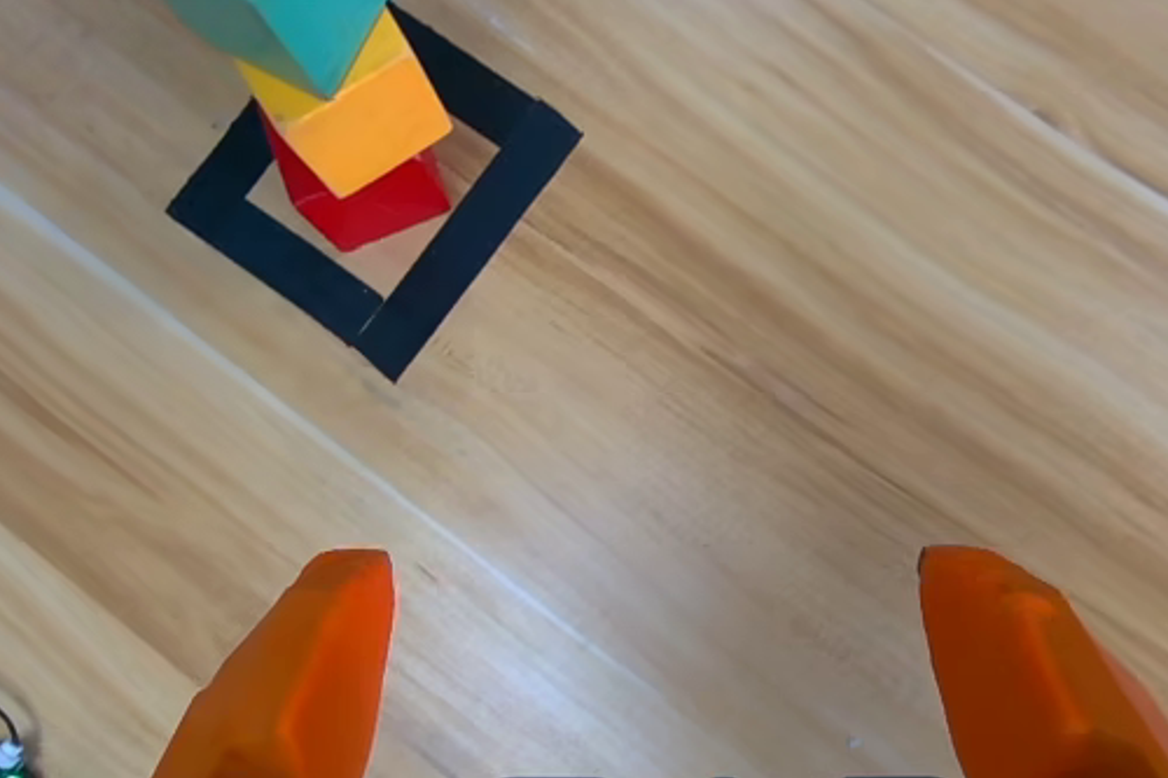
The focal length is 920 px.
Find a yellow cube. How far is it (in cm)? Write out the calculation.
Location: (384, 117)
Endpoints: (284, 135), (414, 56)
Span in pixels = √((414 − 284)² + (135 − 56)²) = 152 px
True span ≈ 3.7 cm
Distance = focal length × true span ÷ span in pixels = 920 × 3.7 ÷ 152 = 22.4 cm
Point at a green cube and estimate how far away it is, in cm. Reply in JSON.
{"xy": [290, 12], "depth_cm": 19.0}
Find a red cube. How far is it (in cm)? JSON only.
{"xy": [412, 195], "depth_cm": 28.5}
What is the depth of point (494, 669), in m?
0.293
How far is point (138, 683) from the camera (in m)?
0.302
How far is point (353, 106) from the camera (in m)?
0.226
